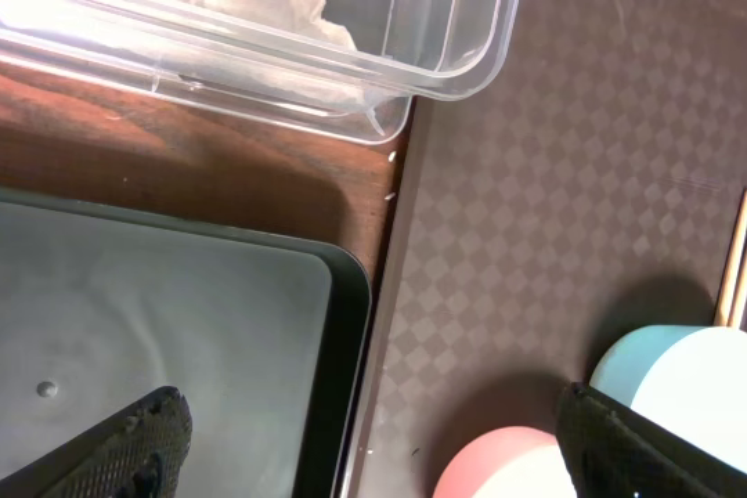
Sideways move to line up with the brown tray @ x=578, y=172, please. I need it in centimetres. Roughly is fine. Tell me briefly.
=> 13 centimeters right, roughly.
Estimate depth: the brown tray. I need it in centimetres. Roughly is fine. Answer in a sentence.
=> The depth is 27 centimeters.
